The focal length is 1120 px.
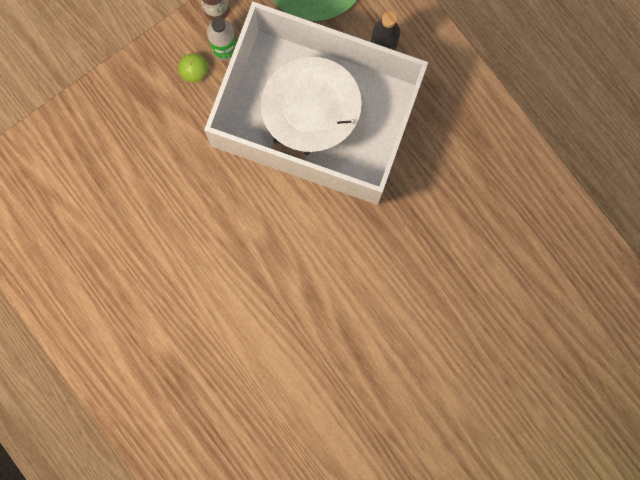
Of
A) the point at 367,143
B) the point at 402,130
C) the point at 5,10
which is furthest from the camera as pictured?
the point at 5,10

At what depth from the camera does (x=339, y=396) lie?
2480 mm

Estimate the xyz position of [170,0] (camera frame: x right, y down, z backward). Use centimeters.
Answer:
(-45.2, -72.4, -338.6)

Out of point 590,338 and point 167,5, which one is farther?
point 167,5

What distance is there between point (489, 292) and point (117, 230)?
0.847 m

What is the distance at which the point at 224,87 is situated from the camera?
2389mm

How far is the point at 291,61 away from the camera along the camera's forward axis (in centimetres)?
247.7

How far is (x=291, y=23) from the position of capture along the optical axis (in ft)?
7.990

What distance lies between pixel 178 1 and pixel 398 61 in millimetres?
1173

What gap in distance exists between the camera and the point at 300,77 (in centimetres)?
247.5

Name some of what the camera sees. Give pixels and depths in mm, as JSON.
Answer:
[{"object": "bottle", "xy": [221, 38], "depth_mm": 2431}]

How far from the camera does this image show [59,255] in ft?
8.246

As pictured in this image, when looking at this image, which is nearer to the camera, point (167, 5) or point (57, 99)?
point (57, 99)

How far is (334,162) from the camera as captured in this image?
2.541 meters

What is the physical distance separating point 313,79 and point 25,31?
1.279 m

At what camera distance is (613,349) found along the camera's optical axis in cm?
249.7

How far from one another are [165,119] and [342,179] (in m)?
0.461

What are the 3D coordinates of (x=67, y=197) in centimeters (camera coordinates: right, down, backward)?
(-57.0, -9.6, -252.9)
